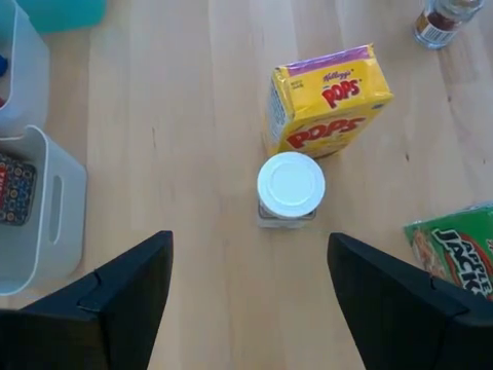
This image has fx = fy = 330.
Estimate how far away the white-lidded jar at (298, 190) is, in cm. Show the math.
Real span ≈ 4.4 cm
Opposite edges: (257, 190), (325, 190)
Span in the image = 325 − 257 = 68 px
Distance = focal length × real span / span in the image = 330 × 4.4 / 68 = 21.4 cm
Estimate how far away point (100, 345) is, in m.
0.058
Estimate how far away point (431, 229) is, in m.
0.263
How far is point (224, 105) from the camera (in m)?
0.353
